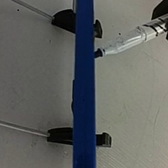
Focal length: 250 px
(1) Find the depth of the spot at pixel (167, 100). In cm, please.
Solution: 42.1
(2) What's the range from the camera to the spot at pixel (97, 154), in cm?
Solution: 29.5
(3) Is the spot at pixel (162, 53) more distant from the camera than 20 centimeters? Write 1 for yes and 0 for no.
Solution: 1
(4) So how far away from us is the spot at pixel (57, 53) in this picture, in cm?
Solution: 31.2
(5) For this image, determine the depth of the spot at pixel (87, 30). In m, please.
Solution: 0.077
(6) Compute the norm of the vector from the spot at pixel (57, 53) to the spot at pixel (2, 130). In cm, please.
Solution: 12.5
